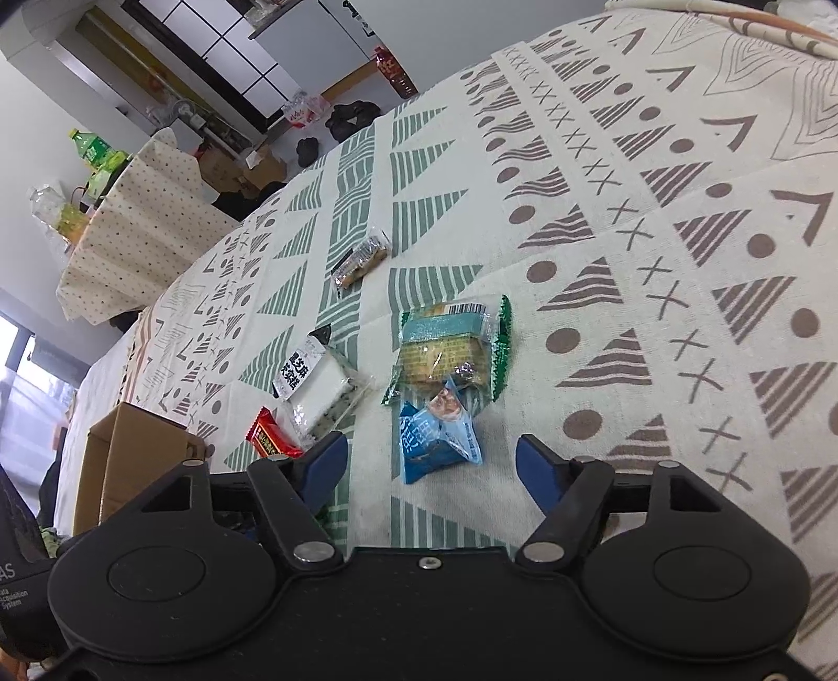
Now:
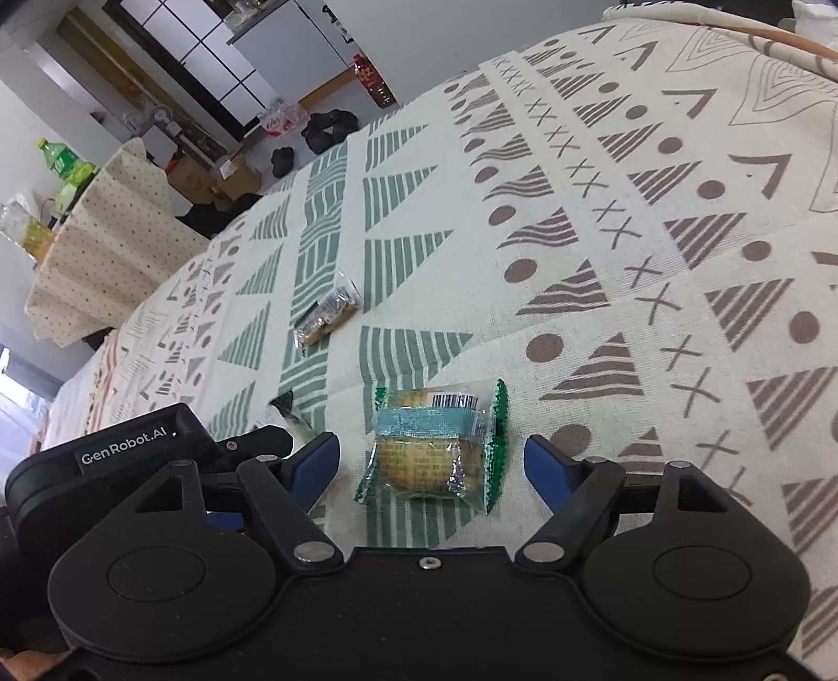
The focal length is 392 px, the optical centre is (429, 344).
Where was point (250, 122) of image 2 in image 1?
[273, 115]
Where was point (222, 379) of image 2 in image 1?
[261, 328]
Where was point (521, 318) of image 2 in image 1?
[523, 250]
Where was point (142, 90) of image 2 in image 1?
[164, 85]
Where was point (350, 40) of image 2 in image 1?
[371, 33]
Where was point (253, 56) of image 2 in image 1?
[275, 50]
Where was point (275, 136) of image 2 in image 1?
[299, 128]
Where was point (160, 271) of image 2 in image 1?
[193, 252]
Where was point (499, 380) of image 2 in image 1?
[503, 295]
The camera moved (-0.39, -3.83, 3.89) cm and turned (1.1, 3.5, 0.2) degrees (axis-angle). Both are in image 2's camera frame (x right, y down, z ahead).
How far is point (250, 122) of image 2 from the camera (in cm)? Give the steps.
Match in image 1: (273, 115)
Lens distortion: too large to triangulate
Depth ~ 253.3 cm
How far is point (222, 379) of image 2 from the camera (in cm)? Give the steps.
Match in image 1: (261, 328)
Lens distortion: too large to triangulate
Depth ~ 30.5 cm
